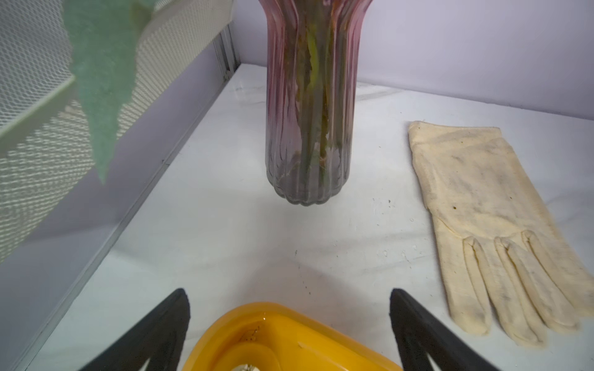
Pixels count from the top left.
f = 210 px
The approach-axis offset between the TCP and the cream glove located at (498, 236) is 11.4 centimeters.
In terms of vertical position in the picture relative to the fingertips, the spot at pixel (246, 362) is further down.
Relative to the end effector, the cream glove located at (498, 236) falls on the right.
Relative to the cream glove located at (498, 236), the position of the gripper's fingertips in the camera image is lower.
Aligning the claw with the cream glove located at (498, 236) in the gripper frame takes 22.3 centimeters right and 6.2 centimeters down.
